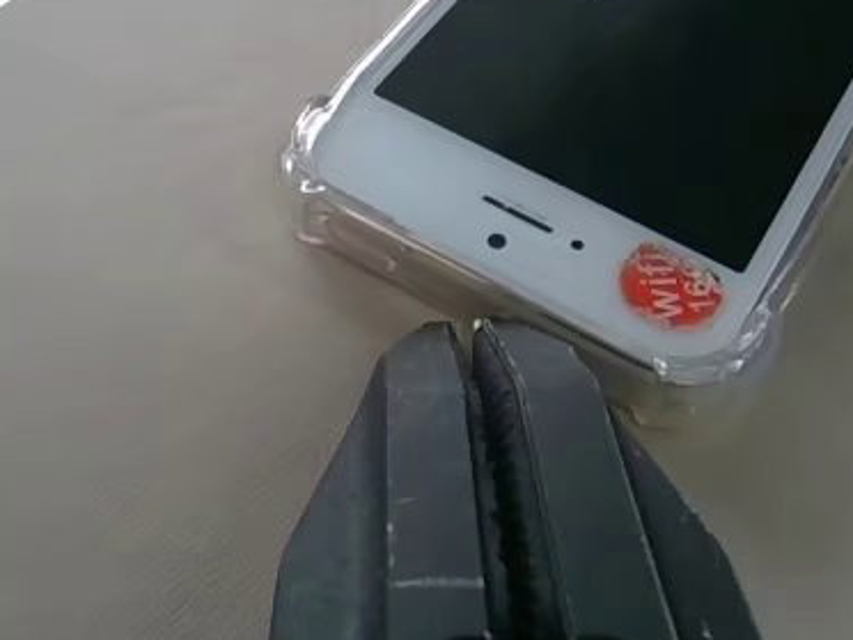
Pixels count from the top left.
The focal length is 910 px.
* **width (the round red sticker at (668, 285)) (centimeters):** 1.2
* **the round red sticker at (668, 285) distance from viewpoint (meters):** 0.106
